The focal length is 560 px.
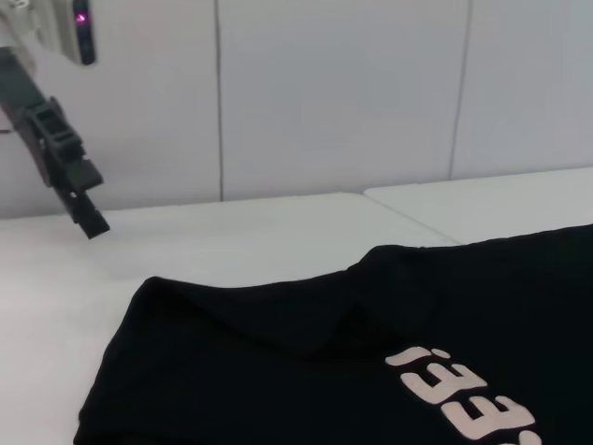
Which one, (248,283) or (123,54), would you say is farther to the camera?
(123,54)

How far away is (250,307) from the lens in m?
0.474

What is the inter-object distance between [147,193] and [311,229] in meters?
0.241

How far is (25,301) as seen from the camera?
489 millimetres

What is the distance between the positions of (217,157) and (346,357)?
17.71 inches

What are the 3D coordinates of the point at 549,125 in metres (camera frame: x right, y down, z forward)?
(0.447, -0.171, 1.006)

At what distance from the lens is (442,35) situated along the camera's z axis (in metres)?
0.867

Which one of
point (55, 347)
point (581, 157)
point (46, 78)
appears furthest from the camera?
point (581, 157)

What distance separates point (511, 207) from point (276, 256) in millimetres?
400

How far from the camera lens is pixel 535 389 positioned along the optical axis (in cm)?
38.8

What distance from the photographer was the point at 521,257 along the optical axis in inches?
24.46

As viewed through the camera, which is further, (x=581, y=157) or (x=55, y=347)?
(x=581, y=157)

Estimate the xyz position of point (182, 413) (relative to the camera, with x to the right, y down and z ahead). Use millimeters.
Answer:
(-69, 116, 348)

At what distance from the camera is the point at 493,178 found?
0.993 m

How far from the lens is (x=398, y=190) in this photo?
0.896 metres

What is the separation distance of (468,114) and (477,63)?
0.081 metres

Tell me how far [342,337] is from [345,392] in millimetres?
69

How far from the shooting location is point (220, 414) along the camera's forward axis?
1.145 ft

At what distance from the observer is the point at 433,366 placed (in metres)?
0.409

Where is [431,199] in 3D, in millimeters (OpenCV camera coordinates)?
(202, -34, 847)

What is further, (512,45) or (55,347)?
(512,45)

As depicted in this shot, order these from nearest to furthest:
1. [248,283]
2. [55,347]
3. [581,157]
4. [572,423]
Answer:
1. [572,423]
2. [55,347]
3. [248,283]
4. [581,157]

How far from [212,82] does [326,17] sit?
0.184 metres
